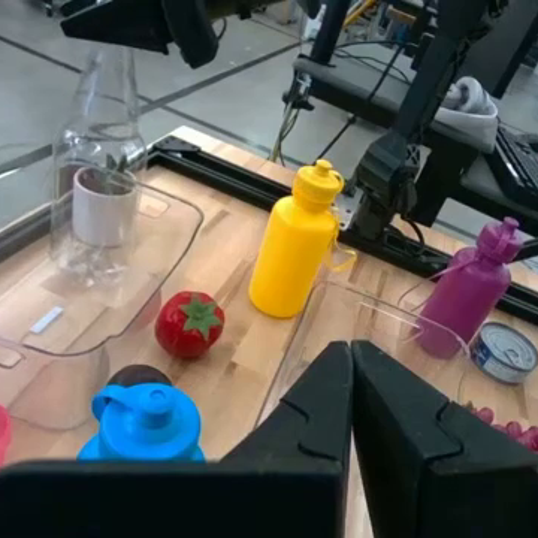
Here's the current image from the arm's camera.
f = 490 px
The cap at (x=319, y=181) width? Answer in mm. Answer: Maybe 48 millimeters.
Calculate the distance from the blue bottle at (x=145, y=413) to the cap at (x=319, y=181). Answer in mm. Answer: roughly 334 millimeters
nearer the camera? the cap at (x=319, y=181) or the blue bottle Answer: The blue bottle is in front.
